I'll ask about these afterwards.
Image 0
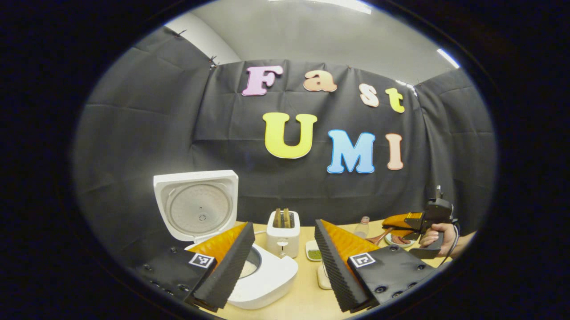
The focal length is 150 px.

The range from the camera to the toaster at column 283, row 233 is 0.490 meters.
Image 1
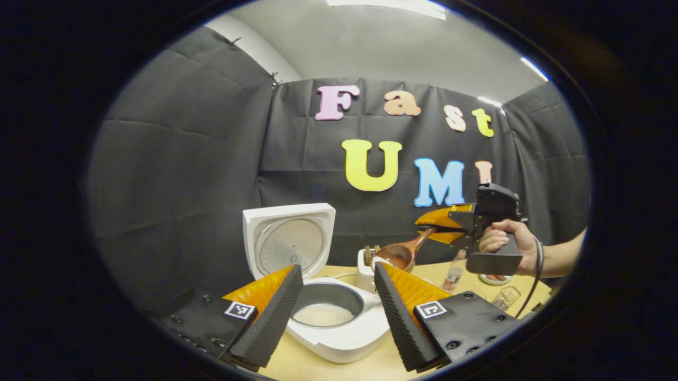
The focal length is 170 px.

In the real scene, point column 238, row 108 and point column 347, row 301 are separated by 1.132 meters, point to point.
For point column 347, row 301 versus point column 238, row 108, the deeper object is point column 238, row 108.
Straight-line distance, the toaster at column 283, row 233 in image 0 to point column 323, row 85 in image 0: 1.097 meters.
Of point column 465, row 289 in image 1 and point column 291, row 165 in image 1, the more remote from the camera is point column 291, row 165 in image 1.
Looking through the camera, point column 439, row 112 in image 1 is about 0.910 meters away.
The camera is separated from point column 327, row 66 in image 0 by 0.886 meters.
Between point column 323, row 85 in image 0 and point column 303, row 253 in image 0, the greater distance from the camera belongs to point column 323, row 85 in image 0.
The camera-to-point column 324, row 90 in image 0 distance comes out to 0.899 meters.
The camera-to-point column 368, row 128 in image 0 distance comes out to 0.898 meters.
